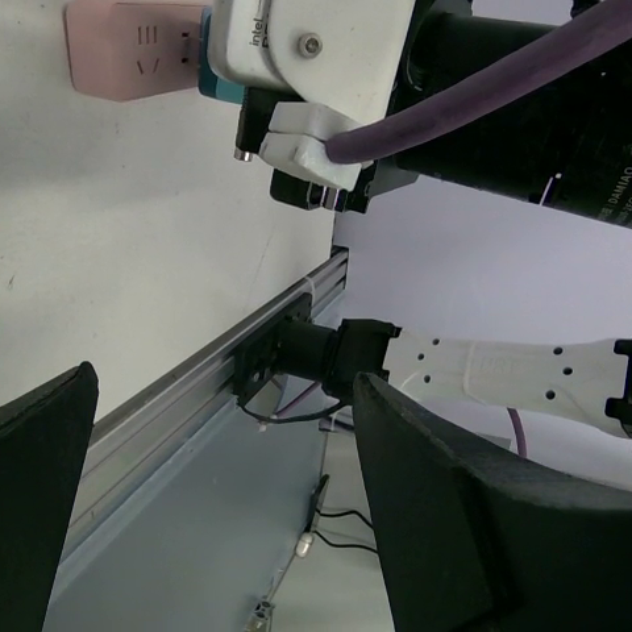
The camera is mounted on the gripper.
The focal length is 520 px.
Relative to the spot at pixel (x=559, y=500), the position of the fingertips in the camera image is higher.
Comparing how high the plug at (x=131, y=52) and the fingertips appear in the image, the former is higher.
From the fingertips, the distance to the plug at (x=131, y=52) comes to 185 millimeters.
